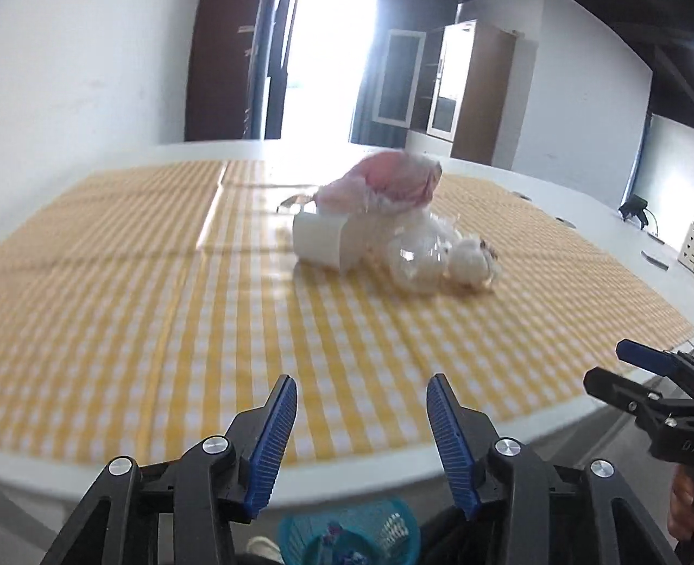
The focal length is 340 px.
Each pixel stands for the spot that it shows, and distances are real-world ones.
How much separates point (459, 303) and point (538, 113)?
2612 millimetres

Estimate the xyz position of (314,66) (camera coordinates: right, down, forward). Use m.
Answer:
(-0.381, -2.374, 3.113)

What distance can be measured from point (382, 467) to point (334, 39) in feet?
12.904

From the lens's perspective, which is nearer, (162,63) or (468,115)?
(162,63)

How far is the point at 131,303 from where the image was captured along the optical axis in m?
0.257

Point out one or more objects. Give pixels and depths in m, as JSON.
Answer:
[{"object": "tablecloth", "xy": [139, 323], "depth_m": 0.236}, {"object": "blue basket", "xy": [351, 558], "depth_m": 0.584}]

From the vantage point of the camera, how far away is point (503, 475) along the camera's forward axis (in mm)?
66

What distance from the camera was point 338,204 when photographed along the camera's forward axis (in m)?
0.323

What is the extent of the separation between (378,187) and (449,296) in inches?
5.24

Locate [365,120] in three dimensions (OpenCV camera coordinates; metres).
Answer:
(0.185, -1.730, 3.271)

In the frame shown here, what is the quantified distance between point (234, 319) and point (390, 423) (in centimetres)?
14.8

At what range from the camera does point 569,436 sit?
207mm

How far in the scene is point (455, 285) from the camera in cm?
35.0

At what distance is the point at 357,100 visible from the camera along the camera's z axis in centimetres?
317.5

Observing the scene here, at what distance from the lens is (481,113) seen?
2.309m

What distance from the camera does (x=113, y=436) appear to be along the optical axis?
147 mm

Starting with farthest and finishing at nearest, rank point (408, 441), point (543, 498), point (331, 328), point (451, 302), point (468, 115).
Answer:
point (468, 115), point (451, 302), point (331, 328), point (408, 441), point (543, 498)

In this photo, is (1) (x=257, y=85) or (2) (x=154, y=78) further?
(1) (x=257, y=85)
